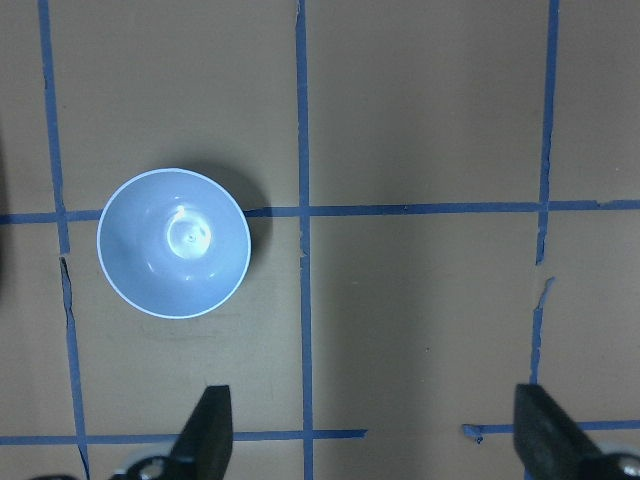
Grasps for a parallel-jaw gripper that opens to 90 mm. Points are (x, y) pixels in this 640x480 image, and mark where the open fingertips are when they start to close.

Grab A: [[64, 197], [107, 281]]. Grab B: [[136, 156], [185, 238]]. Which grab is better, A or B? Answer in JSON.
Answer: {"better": "B", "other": "slips"}

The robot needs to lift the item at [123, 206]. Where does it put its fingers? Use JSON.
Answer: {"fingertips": [[143, 165], [178, 231]]}

